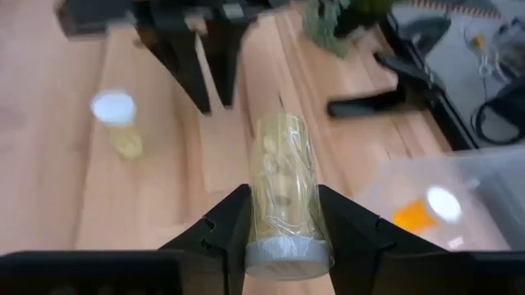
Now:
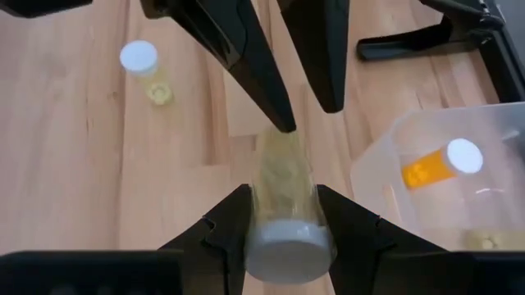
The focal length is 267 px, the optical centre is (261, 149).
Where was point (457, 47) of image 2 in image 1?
[411, 109]
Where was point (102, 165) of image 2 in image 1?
[53, 228]
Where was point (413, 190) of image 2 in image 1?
hidden
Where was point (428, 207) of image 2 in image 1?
hidden
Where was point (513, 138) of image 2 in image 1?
[476, 188]
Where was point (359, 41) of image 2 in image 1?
[329, 101]
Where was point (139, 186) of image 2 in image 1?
hidden
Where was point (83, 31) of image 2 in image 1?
[51, 84]
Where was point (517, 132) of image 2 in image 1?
[477, 182]
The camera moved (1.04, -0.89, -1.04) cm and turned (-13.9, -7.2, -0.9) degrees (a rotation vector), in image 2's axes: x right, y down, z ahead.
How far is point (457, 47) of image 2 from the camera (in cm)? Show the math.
Same point in image 1: (411, 109)
Lens distortion: small
Without the rotation = (411, 109) rotated by (13.9, 7.2, 0.9) degrees = (474, 35)
Shift in x = 474 - 457 = 17 px
Pixels from centre = 474 - 261 = 213 px
Depth = (focal length * move right - pixels from centre * move ahead) / shift = (267 * 1.04 - 213 * (-1.04)) / 17 = (277.68 - (-221.52)) / 17 = 499.2 / 17 = 29.4 cm
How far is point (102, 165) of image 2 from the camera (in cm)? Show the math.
Same point in image 1: (53, 228)
Lens distortion: small
Without the rotation = (53, 228) rotated by (13.9, 7.2, 0.9) degrees = (108, 155)
Shift in y = 155 - 165 = -10 px
Pixels from centre = 155 - 149 = 6 px
Depth = (focal length * move down - pixels from centre * move ahead) / shift = (267 * (-0.89) - 6 * (-1.04)) / (-10) = (-237.63 - (-6.24)) / (-10) = -231.39 / (-10) = 23.1 cm
